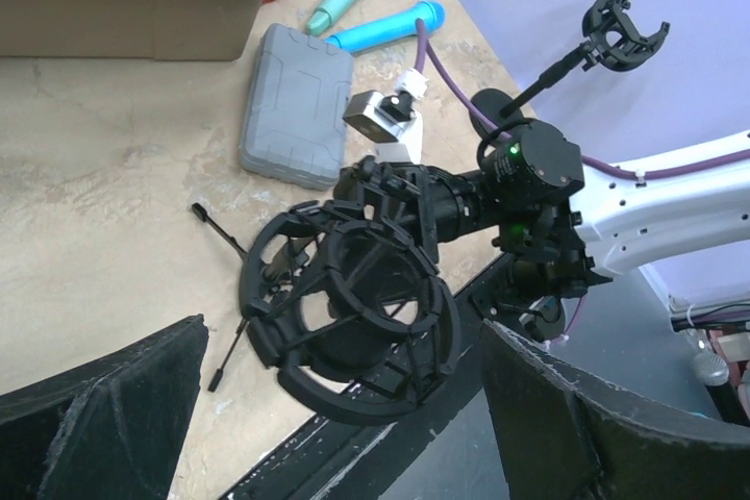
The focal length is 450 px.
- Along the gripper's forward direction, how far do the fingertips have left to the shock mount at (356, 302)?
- 1.0 cm.
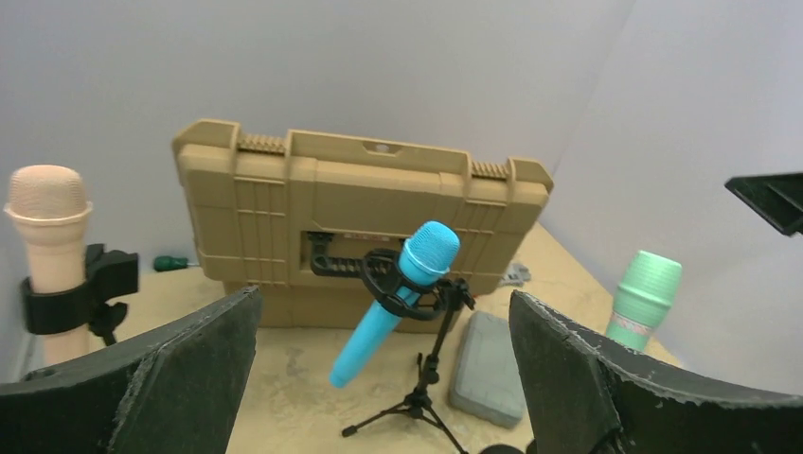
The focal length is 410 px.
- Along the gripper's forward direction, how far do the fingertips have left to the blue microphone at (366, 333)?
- 12.6 cm.
